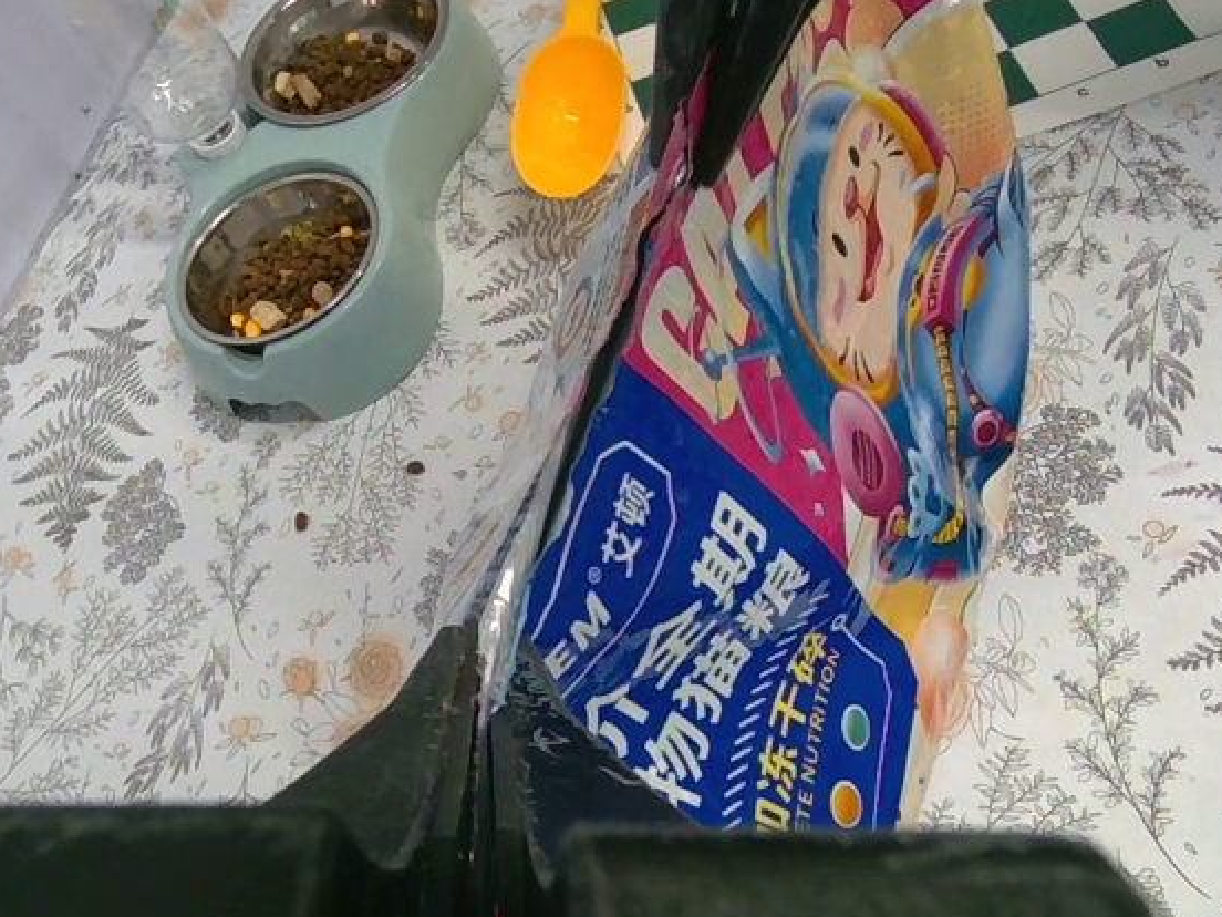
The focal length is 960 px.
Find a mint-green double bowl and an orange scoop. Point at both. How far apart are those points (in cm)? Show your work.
Mint-green double bowl: at (384, 326), depth ≈ 50.0 cm
Orange scoop: at (565, 105), depth ≈ 51.4 cm
Difference across the image ≈ 15.7 cm
Depth difference = 51.4 - 50.0 = 1.4 cm
Total distance = sqrt(difference across the image^2 + depth difference^2) = sqrt(15.7^2 + 1.4^2) = 15.8 cm
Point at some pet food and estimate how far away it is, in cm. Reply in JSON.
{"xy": [273, 264], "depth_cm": 53.6}
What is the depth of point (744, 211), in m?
0.20
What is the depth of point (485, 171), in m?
0.56
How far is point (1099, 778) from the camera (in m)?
0.35
